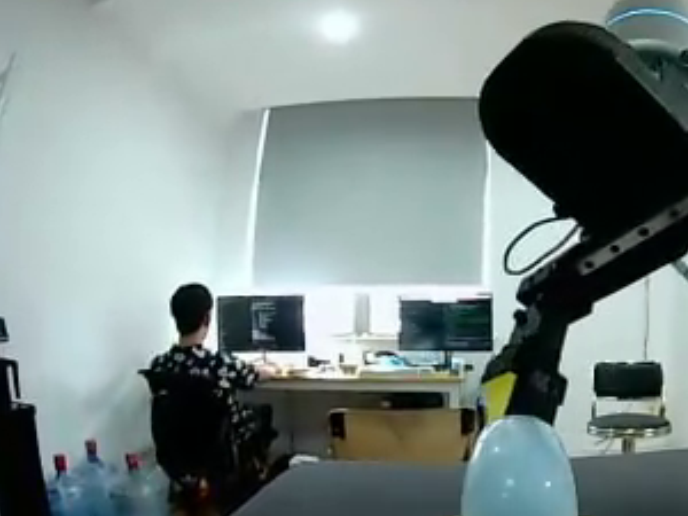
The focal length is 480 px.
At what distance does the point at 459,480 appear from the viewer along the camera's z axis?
57.3 centimetres

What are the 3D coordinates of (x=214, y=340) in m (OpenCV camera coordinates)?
(-0.824, 0.466, 2.913)

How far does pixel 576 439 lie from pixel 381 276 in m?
1.571

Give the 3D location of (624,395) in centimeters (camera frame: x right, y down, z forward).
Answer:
(117.2, 57.5, 172.9)

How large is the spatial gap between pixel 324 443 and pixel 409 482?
232.9 centimetres

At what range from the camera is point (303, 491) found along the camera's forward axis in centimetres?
56.5

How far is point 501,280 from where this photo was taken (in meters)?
2.805

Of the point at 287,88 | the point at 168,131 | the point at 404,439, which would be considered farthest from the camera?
the point at 287,88

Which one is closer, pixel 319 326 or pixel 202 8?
pixel 202 8

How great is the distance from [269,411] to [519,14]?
7.515 ft

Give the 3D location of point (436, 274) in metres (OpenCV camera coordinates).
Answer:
(0.567, 0.098, 2.917)

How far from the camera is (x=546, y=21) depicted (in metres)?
2.073

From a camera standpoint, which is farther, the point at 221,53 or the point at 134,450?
the point at 221,53

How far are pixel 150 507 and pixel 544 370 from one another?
194.9 cm

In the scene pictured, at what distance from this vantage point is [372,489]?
1.852ft

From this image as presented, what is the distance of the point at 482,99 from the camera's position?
0.181 meters

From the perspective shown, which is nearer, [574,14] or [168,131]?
[574,14]

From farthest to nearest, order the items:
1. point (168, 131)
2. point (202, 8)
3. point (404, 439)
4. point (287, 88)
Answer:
point (287, 88) > point (168, 131) > point (202, 8) > point (404, 439)

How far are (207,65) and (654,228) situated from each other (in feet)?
9.858

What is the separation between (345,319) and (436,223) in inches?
32.34

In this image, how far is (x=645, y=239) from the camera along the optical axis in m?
0.157

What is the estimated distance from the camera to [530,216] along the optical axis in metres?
2.830

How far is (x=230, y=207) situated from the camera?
3.381 metres
